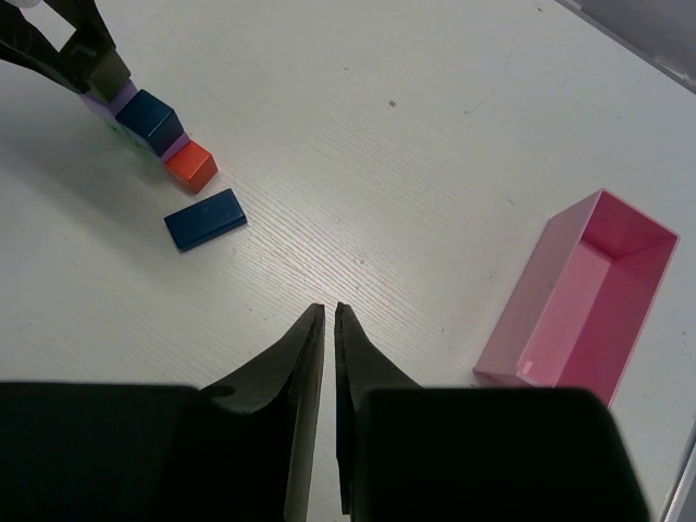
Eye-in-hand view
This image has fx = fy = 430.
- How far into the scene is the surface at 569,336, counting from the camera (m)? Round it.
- approximately 0.38 m
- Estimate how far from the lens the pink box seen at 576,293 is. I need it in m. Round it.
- approximately 0.39 m
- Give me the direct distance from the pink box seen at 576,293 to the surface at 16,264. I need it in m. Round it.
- approximately 0.48 m
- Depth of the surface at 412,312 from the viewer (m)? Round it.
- approximately 0.37 m
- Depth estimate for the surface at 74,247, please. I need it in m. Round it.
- approximately 0.34 m
